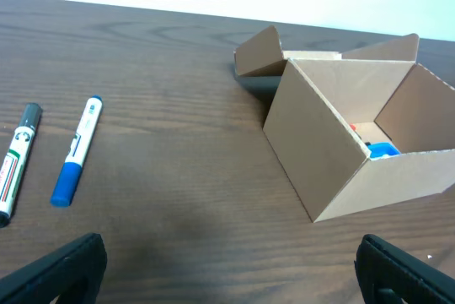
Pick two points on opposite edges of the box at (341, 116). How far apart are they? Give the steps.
Actual span ≈ 21.3 cm
Edges: (276, 152), (428, 70)
Span in the image = √((428 - 276)² + (152 - 70)²) = 173 px
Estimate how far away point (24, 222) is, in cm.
21.5
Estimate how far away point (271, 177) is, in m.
0.297
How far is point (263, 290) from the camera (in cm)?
21.5
